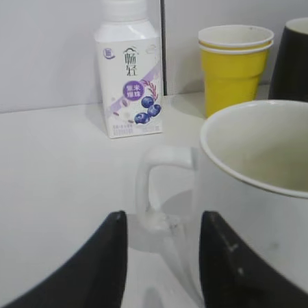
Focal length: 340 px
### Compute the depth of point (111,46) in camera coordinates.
0.281 m

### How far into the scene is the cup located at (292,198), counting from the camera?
0.115 m

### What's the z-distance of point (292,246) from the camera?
0.123 m

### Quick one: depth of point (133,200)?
0.246 m

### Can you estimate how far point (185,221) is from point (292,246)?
0.101 m

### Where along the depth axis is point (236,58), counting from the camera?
0.296 m

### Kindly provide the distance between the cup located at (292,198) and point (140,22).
0.220 m

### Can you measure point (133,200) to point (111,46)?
0.130 m

